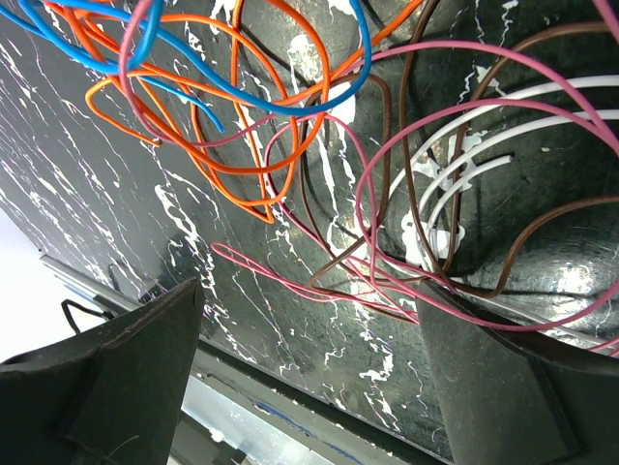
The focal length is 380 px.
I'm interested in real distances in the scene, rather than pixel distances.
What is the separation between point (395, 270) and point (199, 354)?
0.368 meters

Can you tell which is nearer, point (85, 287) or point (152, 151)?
point (152, 151)

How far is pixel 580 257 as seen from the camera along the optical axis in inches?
4.32

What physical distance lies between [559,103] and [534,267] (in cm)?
5.5

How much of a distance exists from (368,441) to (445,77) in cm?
31.1

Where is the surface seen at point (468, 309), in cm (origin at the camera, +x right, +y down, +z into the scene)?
(4.5, 2.1, 10.8)

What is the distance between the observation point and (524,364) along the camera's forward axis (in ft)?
0.241

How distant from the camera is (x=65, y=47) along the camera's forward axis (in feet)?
0.263

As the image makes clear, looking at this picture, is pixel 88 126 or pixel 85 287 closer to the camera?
pixel 88 126

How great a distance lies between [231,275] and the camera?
0.853 feet

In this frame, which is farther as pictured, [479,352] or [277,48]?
[277,48]

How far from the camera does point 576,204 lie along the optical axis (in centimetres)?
9.8

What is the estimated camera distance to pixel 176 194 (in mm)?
228

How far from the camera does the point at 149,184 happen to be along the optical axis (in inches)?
9.45

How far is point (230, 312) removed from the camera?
0.308 metres

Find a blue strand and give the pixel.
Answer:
[368, 50]

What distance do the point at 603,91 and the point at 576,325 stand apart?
0.259ft

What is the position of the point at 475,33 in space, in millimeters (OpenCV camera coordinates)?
(38, -48, 89)
